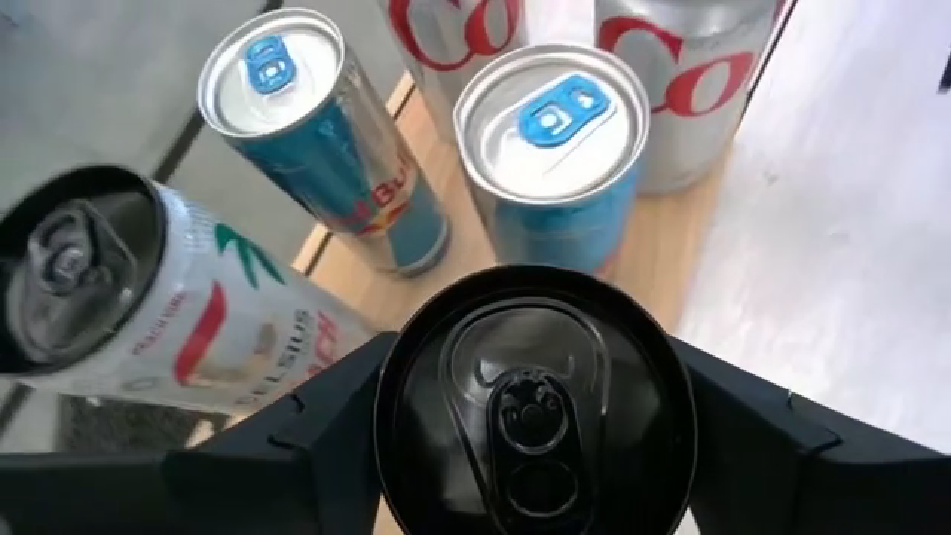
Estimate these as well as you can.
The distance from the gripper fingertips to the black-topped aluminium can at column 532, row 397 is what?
2.9 cm.
